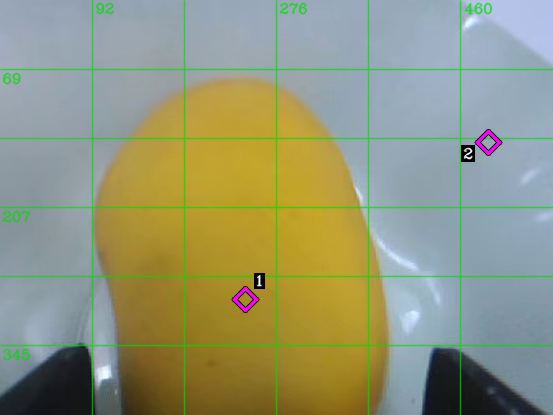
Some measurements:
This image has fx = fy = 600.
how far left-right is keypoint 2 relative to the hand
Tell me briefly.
67 mm to the right or so.
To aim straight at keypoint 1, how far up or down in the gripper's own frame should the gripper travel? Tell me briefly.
That's 23 mm up, gripper frame.
